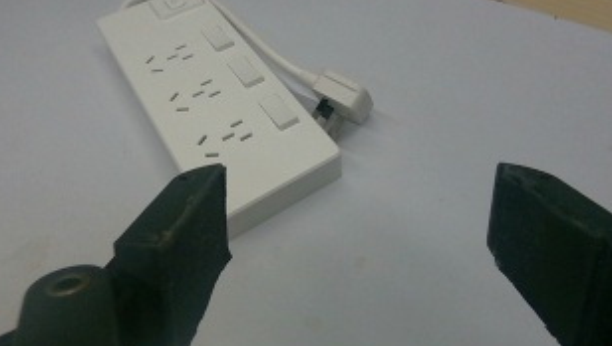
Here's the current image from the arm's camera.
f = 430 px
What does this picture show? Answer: A white power strip with its cord and plug lies on a pale surface, with two dark gripper fingers in the foreground.
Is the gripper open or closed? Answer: The gripper is open, with a wide gap between its fingers.
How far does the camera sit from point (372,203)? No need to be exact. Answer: around 10 inches
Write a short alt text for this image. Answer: White power strip on a pale surface, seen from a gripper's camera.
